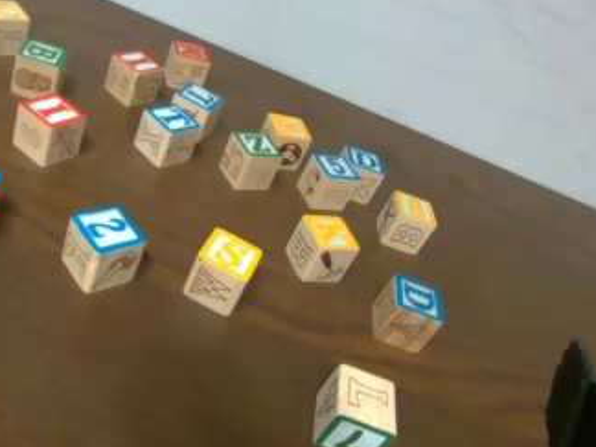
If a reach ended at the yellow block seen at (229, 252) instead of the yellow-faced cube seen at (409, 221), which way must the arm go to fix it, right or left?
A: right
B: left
A
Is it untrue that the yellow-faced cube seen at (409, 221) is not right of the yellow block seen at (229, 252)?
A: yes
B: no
A
